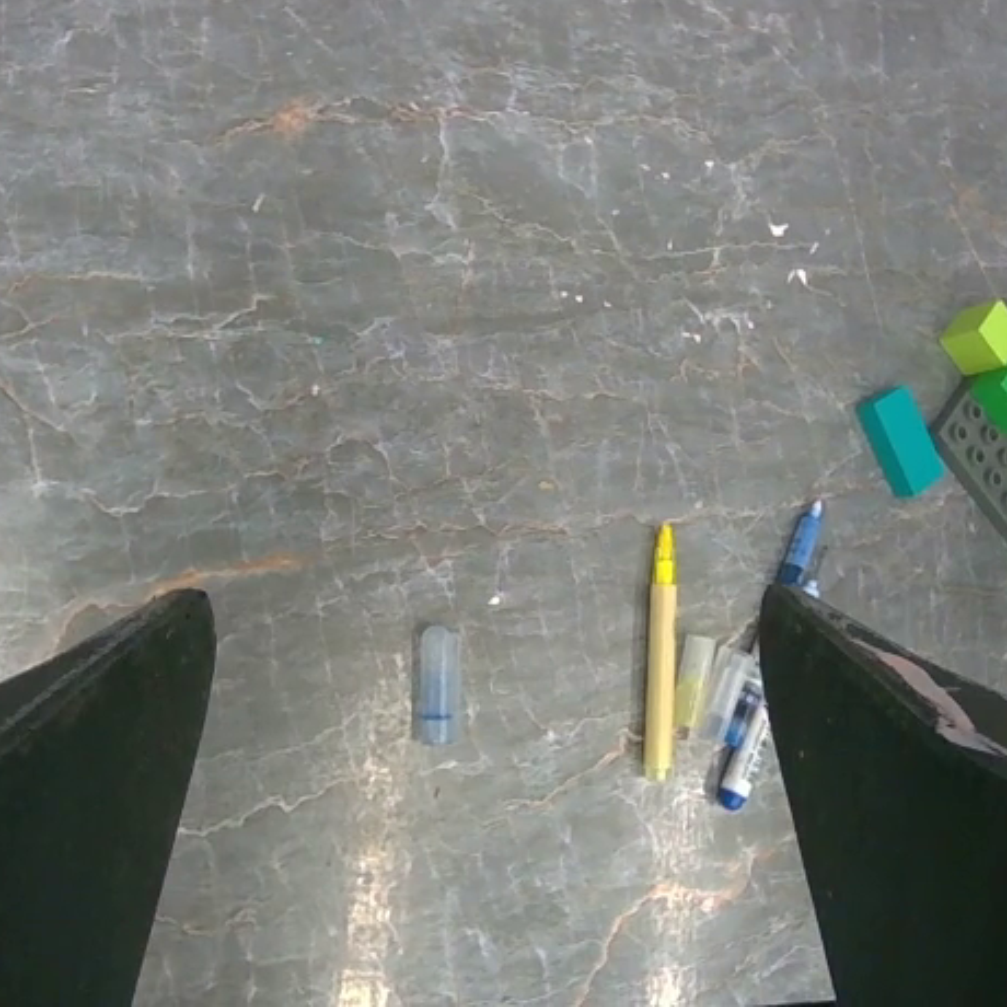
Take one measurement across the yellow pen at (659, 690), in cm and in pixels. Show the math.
Actual size ≈ 10.4 cm
Opposite edges: (657, 780), (663, 524)
Apparent size = sqrt((663 - 657)^2 + (780 - 524)^2) = 256 px
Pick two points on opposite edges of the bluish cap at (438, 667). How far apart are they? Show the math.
Actual size ≈ 4.3 cm
Opposite edges: (438, 627), (438, 743)
Apparent size = 743 - 627 = 116 px
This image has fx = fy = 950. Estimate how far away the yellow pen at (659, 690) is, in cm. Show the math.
Depth = focal length * actual size / apparent size = 950 * 10.4 / 256 = 38.6 cm
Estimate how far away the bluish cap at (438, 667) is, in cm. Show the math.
Depth = focal length * actual size / apparent size = 950 * 4.3 / 116 = 35.2 cm
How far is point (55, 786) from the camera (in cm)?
9.3
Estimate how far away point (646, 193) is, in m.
0.42
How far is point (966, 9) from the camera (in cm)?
52.0
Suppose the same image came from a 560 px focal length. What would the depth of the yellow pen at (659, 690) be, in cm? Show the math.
Depth = focal length * actual size / apparent size = 560 * 10.4 / 256 = 22.8 cm
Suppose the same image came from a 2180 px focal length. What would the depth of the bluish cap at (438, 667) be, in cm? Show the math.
Depth = focal length * actual size / apparent size = 2180 * 4.3 / 116 = 80.8 cm
